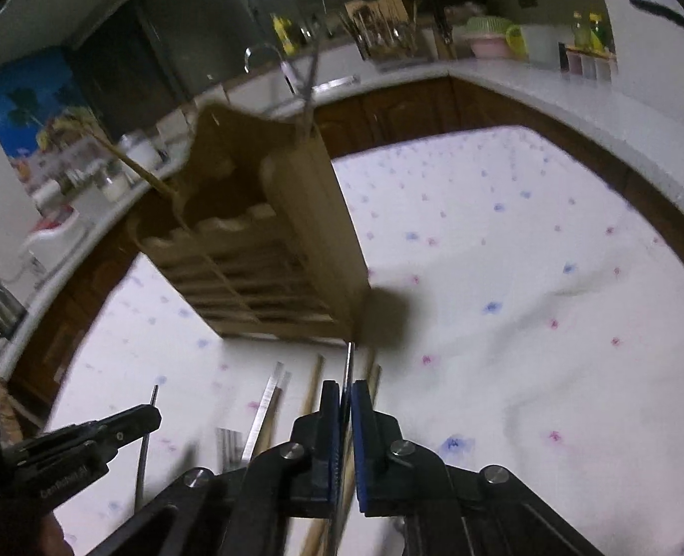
point [486, 205] depth value = 28.7 cm.
point [382, 240] camera depth = 29.9 cm.
distance from camera to point [135, 343] = 31.9 cm.
estimated depth of point [118, 121] = 163.0 cm.
sensor-to-point [396, 123] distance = 109.0 cm.
point [346, 82] distance from viewpoint = 119.9 cm.
camera depth of point [247, 381] = 22.2 cm.
